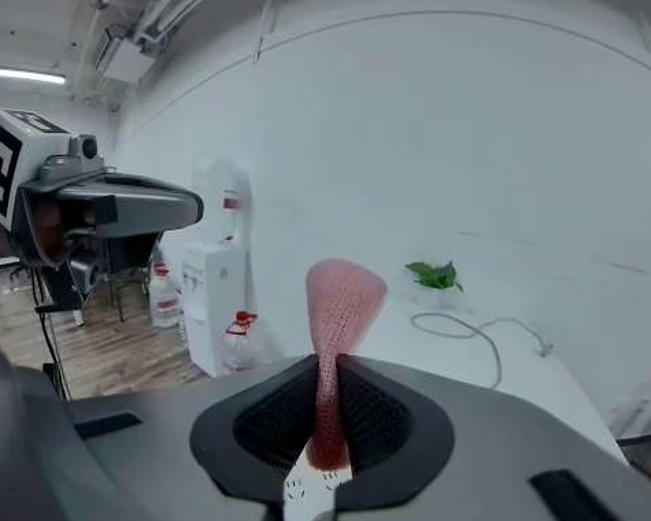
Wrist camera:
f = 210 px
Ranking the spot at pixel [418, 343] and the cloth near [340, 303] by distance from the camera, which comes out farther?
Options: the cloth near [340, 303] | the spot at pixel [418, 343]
the spot at pixel [418, 343]
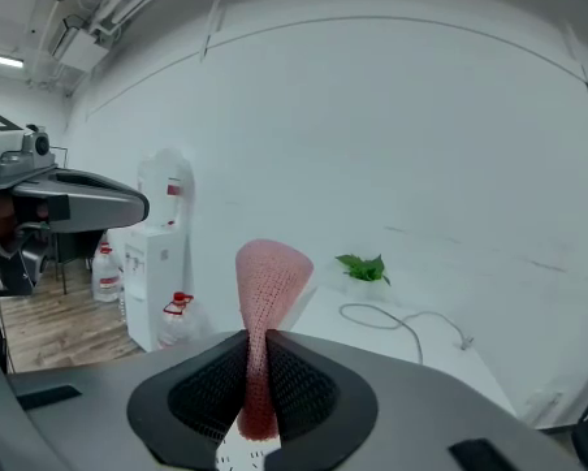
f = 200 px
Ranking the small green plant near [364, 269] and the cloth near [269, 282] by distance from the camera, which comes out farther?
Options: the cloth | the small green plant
the small green plant
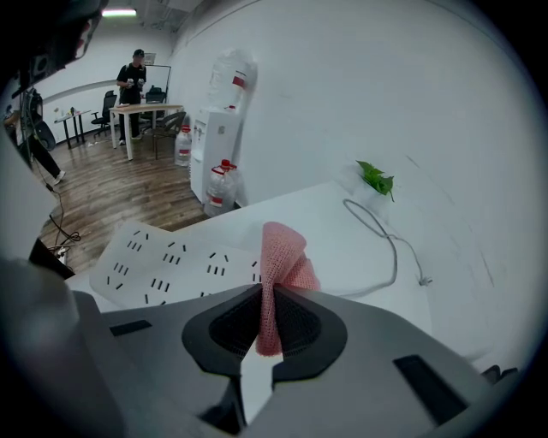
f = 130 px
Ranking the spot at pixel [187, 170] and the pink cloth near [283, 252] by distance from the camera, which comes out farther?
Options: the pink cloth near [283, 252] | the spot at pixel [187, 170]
the spot at pixel [187, 170]
